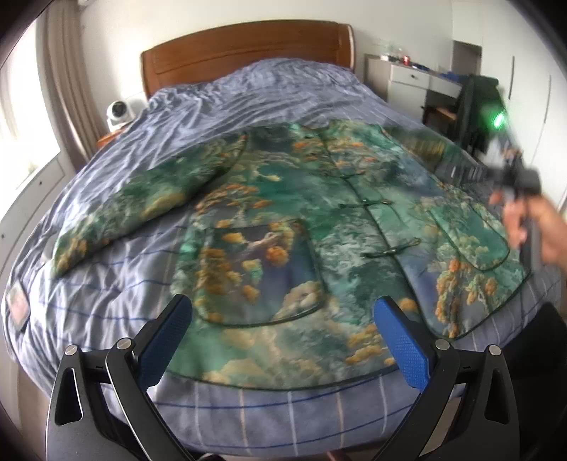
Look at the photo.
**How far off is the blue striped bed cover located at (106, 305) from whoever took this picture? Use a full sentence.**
The blue striped bed cover located at (106, 305) has a depth from the camera of 0.234 m.

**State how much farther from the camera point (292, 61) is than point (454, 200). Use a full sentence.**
Relative to the camera, point (292, 61) is deeper than point (454, 200) by 0.897 m.

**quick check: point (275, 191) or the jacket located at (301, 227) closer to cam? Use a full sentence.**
Depth-wise, of point (275, 191) and the jacket located at (301, 227), the nearer is the jacket located at (301, 227).

